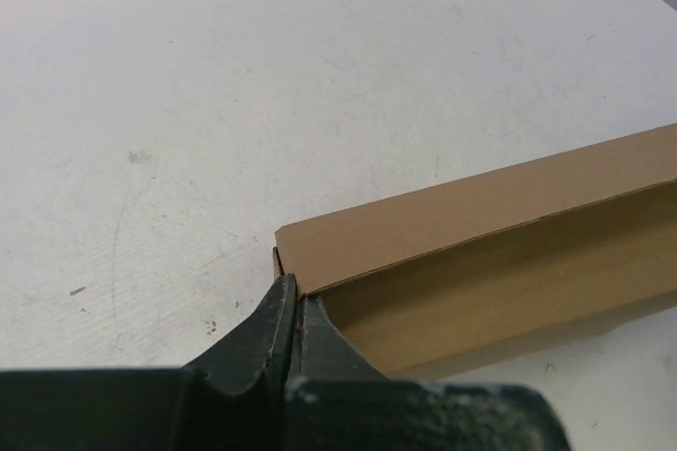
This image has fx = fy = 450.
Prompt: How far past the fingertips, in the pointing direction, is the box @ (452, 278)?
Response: About 0.031 metres.

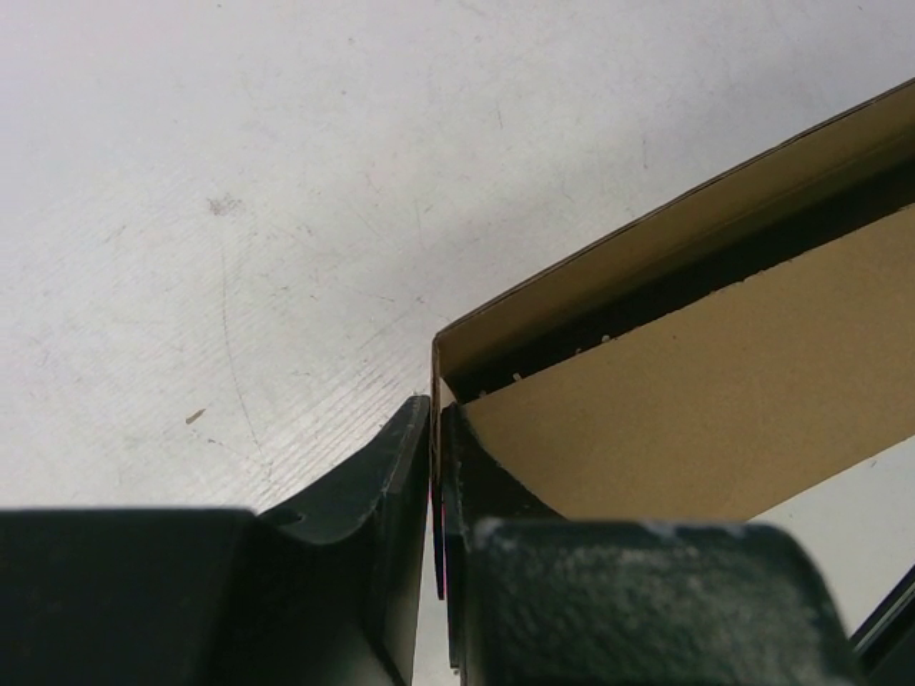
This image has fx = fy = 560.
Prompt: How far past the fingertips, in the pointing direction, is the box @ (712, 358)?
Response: About 0.007 metres.

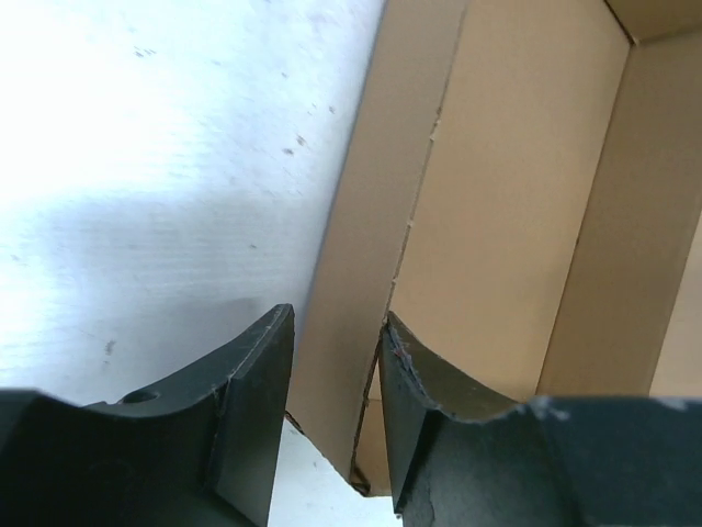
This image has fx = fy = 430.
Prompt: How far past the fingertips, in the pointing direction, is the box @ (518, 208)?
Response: About 0.091 metres.

